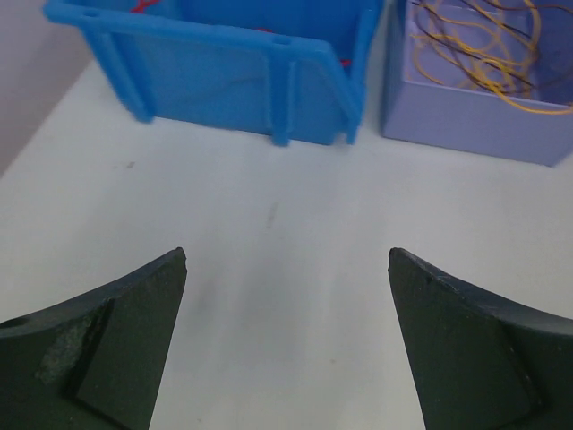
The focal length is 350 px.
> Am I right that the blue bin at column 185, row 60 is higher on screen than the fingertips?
Yes
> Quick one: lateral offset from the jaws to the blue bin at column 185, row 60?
Left by 7.6 centimetres
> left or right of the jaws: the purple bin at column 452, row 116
Right
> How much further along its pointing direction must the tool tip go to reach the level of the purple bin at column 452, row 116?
17.7 centimetres
